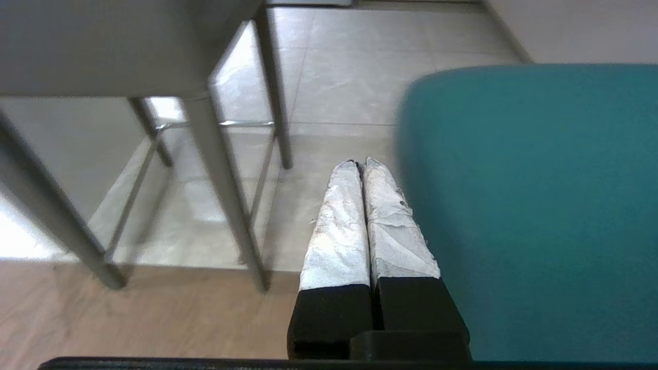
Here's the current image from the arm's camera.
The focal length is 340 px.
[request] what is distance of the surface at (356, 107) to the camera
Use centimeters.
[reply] About 127.9 cm
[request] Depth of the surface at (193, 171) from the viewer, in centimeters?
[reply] About 104.2 cm
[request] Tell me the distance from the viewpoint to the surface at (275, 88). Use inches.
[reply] About 32.2 in
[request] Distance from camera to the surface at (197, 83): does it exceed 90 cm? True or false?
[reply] False
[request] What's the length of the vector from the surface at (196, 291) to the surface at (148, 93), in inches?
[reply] About 21.4 in
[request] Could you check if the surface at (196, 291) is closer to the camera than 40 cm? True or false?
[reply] False
